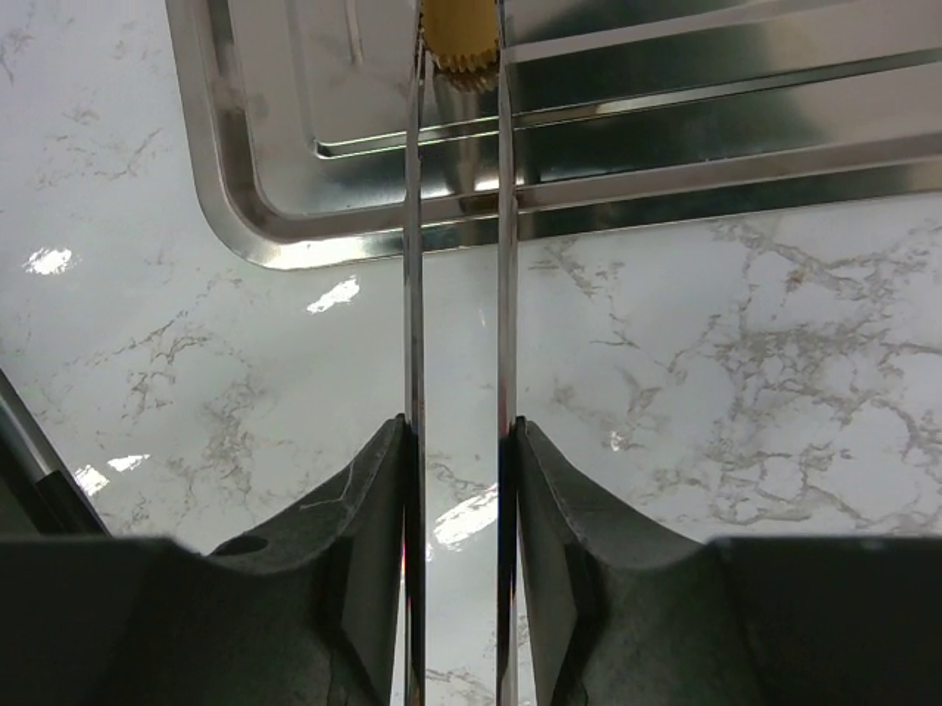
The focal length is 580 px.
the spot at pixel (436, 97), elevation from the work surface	0.0 cm
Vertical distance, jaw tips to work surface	7.2 cm
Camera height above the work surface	21.4 cm
